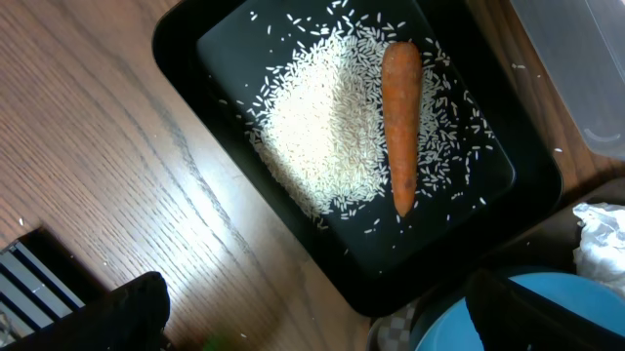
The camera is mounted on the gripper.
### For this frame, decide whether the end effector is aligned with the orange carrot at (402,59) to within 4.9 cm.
no

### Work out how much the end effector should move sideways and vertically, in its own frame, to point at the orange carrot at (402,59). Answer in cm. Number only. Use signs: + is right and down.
6.0, -4.8

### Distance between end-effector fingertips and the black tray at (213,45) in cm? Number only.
20.8

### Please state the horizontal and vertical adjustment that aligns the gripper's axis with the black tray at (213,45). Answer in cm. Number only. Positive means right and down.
-7.6, -5.6

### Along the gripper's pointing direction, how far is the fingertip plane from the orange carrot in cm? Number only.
15.9

